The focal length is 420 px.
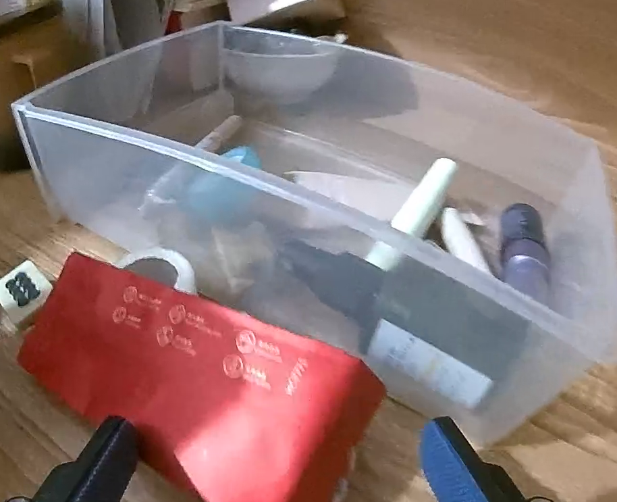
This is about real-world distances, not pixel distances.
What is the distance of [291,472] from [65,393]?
0.083 metres

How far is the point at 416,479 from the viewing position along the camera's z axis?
127 millimetres

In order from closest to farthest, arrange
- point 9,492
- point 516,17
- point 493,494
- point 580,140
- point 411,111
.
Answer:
point 493,494, point 9,492, point 580,140, point 411,111, point 516,17

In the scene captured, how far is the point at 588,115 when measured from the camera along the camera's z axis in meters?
0.276

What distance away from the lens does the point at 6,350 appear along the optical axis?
5.77 inches

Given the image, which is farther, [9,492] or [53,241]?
[53,241]

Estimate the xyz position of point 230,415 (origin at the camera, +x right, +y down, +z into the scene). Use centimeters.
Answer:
(-2.1, 4.5, 10.6)

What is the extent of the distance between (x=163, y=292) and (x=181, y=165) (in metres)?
0.043

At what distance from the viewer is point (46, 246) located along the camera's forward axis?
7.74 inches

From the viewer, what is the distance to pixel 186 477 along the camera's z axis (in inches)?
3.83

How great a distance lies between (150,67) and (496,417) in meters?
0.253

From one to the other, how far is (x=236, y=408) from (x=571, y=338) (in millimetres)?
91

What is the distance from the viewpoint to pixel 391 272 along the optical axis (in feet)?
0.362

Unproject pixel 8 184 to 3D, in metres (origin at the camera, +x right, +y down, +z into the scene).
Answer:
(-0.212, -0.056, 0.241)

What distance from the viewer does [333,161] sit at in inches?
10.63

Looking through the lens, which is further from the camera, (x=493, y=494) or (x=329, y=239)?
(x=329, y=239)

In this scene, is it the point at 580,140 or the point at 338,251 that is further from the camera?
the point at 580,140

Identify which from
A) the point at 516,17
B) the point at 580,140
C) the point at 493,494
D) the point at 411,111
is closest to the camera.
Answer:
the point at 493,494

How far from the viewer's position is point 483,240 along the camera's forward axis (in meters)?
0.225

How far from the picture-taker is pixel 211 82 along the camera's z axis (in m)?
0.281

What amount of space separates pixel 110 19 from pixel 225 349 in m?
0.262

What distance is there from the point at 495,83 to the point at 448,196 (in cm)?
14.7

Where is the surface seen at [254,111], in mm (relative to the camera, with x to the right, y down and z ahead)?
(-39, -105, 299)
